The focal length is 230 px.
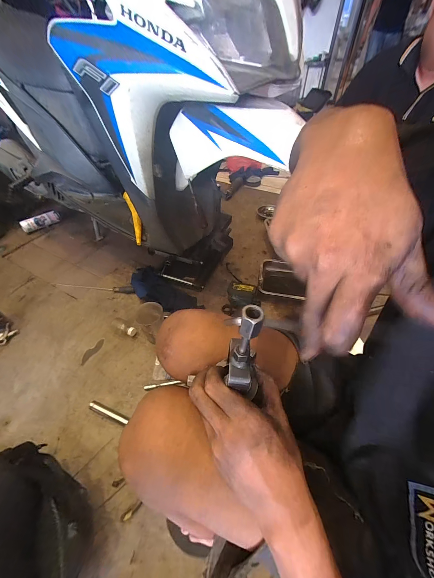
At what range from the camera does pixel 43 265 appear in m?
1.187

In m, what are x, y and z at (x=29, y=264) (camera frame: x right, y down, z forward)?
(-0.980, -0.128, 1.198)

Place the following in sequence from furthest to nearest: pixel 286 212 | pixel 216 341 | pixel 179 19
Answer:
pixel 179 19, pixel 216 341, pixel 286 212

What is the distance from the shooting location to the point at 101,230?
136.1 centimetres

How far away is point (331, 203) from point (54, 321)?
1.088 metres

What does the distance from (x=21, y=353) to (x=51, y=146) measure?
2.572 ft

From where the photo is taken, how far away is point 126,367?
30.03 inches

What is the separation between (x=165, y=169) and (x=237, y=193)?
3.778ft

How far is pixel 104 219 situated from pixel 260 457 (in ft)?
3.086

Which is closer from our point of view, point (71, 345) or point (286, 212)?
point (286, 212)

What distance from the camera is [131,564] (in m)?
0.472

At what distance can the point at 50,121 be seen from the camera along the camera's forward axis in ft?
2.752

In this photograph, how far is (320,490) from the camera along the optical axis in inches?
11.02

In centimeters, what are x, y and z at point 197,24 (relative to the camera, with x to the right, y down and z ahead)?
(-3.0, -40.5, 35.0)

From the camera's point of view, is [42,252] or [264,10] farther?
[42,252]

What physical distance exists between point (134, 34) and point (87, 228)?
1.273 meters

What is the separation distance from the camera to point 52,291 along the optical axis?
105.2 centimetres

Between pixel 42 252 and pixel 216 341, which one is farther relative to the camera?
pixel 42 252

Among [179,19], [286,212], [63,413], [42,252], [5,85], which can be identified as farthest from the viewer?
[42,252]

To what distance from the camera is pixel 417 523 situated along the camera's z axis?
21.4 cm

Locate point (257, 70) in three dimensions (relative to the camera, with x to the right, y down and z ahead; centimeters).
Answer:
(6.8, -37.1, 38.9)

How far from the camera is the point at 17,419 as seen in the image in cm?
67.0

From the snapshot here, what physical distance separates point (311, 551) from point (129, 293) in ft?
3.148
